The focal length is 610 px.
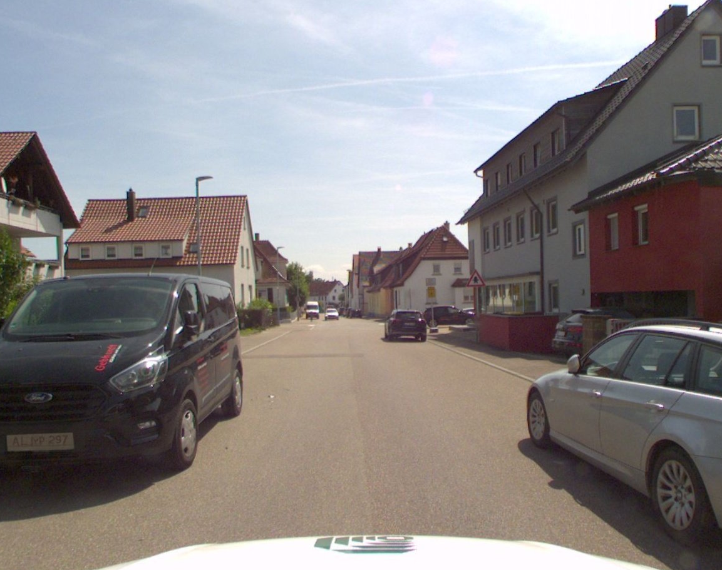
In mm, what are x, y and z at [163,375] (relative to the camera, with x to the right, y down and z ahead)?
(-1782, 816, 5461)

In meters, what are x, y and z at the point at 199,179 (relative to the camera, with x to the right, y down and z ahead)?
(-5.85, -3.75, 22.12)

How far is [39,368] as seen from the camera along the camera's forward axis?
4805 mm

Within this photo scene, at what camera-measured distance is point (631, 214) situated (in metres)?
18.3

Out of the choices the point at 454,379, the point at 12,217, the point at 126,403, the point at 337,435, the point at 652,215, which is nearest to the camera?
the point at 126,403

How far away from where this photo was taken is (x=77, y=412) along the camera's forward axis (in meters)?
5.13

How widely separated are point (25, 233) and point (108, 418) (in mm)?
30096

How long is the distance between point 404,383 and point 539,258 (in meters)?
15.4

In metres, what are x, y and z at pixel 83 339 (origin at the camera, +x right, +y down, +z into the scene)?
(-2.58, 0.51, 5.63)

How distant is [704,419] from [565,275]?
20.4m

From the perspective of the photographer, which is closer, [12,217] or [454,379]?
[454,379]

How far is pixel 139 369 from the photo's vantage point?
545 cm

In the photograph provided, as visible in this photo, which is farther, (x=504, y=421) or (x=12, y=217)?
(x=12, y=217)

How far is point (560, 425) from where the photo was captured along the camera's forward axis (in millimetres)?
6150

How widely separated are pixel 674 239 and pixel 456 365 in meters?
6.58

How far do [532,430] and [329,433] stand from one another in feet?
7.78

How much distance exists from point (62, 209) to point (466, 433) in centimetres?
3030

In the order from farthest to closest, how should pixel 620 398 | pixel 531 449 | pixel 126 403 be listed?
pixel 531 449
pixel 126 403
pixel 620 398

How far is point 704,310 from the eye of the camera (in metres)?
14.9

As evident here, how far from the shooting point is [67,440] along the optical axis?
4977mm

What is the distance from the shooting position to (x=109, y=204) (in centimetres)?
4382

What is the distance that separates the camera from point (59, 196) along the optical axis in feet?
103

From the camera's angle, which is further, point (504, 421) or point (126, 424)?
point (504, 421)
